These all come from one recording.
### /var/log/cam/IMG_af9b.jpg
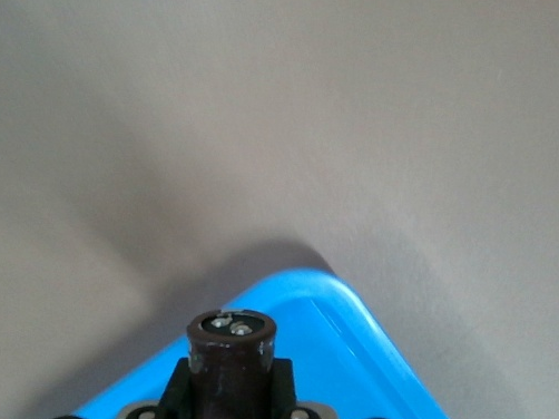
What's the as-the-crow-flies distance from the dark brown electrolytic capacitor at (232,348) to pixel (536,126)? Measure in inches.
8.0 in
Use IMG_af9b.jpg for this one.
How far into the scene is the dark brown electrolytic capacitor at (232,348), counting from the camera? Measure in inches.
5.1 in
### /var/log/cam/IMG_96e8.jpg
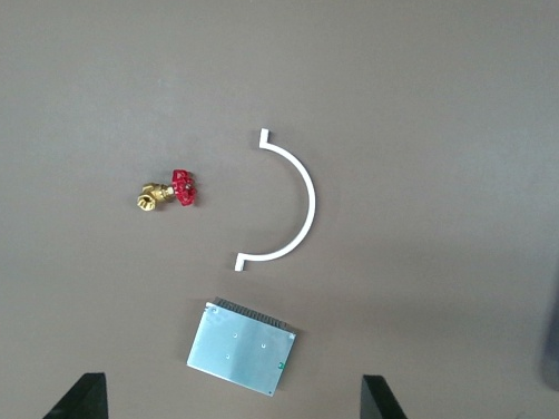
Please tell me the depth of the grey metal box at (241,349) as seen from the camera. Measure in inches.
23.1 in
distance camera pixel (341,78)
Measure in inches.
23.4 in
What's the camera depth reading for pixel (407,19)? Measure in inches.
23.1 in
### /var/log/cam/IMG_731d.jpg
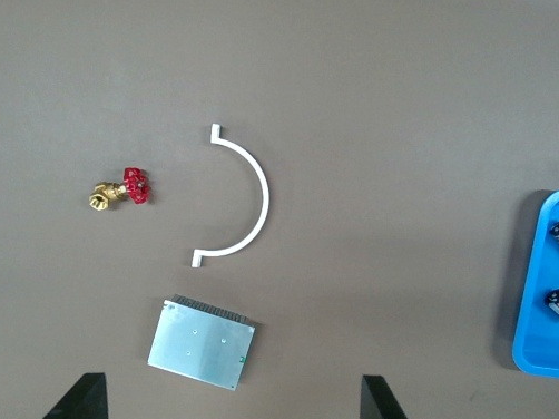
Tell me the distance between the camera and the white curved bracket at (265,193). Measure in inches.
23.2 in
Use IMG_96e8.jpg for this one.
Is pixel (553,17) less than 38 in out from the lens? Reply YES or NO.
YES
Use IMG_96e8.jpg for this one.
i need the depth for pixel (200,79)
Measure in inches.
23.7 in
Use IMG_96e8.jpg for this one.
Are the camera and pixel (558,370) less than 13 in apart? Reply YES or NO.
NO
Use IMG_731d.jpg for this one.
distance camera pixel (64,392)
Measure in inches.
24.3 in
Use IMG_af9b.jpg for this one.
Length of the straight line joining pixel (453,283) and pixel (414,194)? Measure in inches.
2.3 in
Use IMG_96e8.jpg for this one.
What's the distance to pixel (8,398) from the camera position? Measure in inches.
25.1 in
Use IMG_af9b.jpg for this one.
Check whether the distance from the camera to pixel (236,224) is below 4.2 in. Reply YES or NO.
NO
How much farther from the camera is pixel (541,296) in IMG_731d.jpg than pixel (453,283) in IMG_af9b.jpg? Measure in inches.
14.7 in
